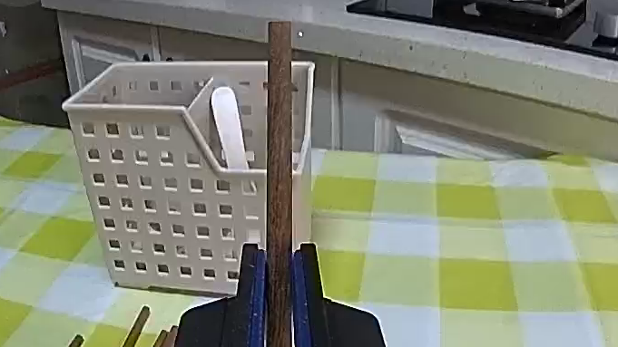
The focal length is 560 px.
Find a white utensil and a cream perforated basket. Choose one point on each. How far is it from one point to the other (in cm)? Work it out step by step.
White utensil: pixel (223, 102), depth ≈ 38.4 cm
Cream perforated basket: pixel (178, 216), depth ≈ 35.6 cm
Difference across the image ≈ 8.0 cm
Depth difference = 38.4 − 35.6 = 2.8 cm
Total distance = √(difference across the image² + depth difference²) = √(8.0² + 2.8²) = 8.5 cm
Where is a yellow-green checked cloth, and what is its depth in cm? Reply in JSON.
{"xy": [531, 282], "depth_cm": 37.4}
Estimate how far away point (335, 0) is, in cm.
83.8
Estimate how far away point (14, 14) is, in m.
1.301
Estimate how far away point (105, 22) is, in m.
1.073
